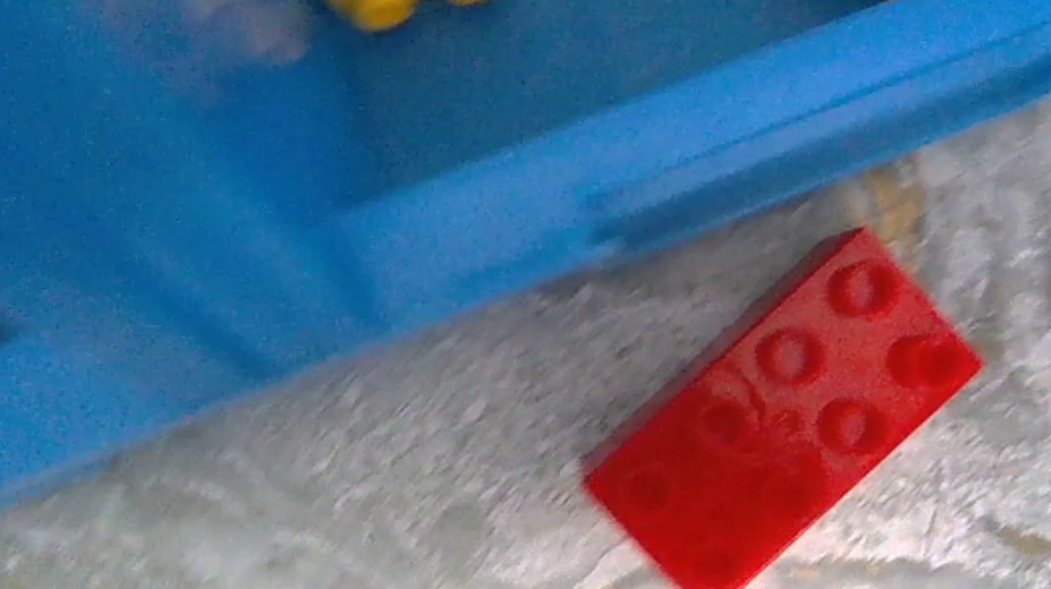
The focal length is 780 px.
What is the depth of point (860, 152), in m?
0.104
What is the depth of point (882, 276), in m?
0.127
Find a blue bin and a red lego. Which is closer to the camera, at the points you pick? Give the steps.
Blue bin: at (237, 188), depth: about 6.7 cm
Red lego: at (846, 357), depth: about 12.7 cm
Comparison: 6.7 < 12.7
Answer: blue bin
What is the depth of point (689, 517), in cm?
12.7
